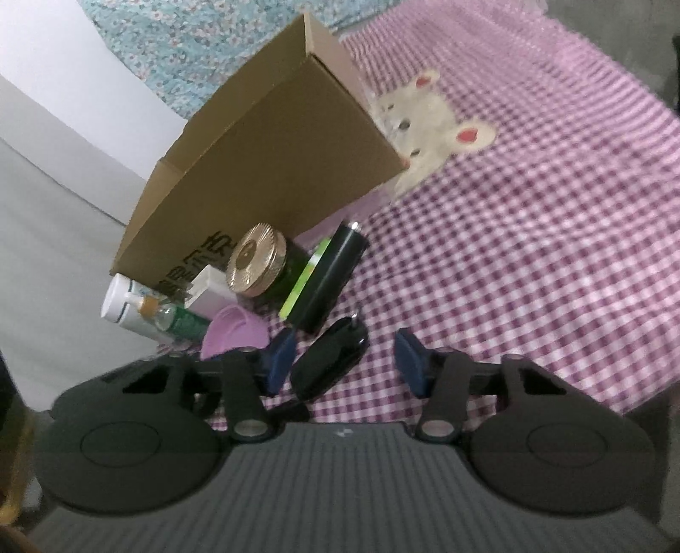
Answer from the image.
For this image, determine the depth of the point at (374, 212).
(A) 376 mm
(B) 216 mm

B

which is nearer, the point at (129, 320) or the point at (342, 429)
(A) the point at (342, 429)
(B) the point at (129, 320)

A

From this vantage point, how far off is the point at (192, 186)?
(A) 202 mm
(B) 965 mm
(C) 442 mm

A

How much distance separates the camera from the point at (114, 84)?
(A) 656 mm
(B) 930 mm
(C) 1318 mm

B

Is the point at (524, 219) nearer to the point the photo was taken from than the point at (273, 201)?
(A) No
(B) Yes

B

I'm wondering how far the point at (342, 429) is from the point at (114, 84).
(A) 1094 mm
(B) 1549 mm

B

